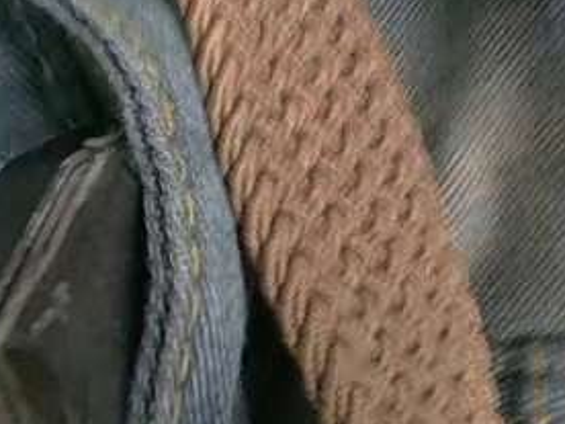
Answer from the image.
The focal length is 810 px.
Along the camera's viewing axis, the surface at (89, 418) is 0.07 m out.
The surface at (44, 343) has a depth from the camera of 0.07 m.
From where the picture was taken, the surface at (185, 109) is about 0.08 m away.
